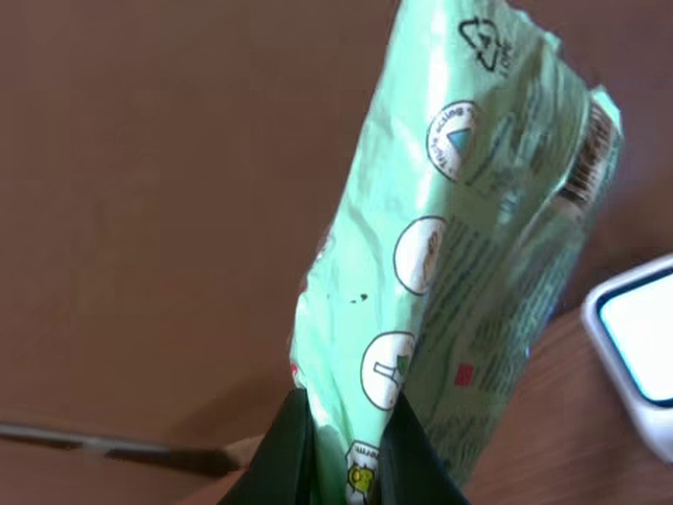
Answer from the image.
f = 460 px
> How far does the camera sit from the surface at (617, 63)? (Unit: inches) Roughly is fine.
The depth is 10 in.
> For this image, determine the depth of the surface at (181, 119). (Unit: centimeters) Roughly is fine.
Its depth is about 25 cm.
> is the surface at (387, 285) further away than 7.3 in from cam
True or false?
False.
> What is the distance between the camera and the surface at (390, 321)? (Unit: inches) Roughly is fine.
I'd say 3 in.
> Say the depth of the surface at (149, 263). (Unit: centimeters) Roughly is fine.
Looks like 34 cm.
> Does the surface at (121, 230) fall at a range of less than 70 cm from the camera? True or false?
True.
